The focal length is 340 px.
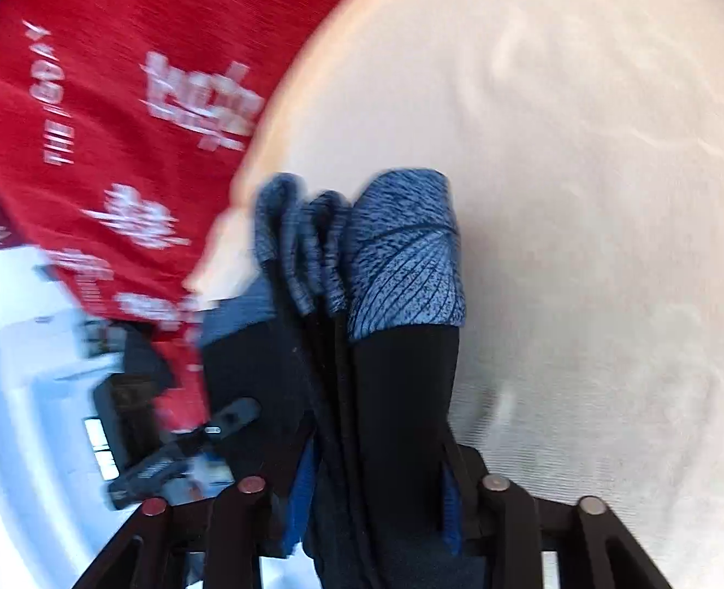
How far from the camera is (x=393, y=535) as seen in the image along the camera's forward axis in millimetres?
88

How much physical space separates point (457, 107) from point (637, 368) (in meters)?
0.14

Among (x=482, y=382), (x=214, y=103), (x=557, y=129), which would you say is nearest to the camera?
(x=557, y=129)

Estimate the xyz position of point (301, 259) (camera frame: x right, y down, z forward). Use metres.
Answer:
(-0.020, -0.012, 0.109)

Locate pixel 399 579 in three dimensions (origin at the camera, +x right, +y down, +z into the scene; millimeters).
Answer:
(13, 97, 84)

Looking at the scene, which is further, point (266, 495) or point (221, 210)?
point (221, 210)

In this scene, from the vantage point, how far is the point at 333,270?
4.18 inches

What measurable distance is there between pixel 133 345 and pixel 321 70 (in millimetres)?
1542

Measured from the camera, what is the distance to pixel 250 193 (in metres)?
0.43

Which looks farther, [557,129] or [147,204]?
[147,204]

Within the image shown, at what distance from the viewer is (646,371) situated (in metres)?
0.08

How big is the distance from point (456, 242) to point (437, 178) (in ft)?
0.08

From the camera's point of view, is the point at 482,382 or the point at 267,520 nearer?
the point at 267,520

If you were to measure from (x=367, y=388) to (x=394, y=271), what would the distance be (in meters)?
0.04

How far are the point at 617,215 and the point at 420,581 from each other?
14.3 centimetres

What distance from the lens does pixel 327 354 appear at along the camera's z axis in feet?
0.35

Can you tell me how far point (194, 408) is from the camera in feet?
4.40

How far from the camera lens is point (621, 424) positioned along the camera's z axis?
84 mm

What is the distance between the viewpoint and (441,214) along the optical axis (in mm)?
103

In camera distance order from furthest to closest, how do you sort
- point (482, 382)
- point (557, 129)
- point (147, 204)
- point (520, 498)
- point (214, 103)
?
point (147, 204), point (214, 103), point (482, 382), point (557, 129), point (520, 498)

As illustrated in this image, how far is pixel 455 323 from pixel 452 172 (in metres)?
0.09

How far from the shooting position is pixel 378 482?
0.09m

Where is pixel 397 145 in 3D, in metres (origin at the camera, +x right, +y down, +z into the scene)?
(0.020, -0.089, 0.185)
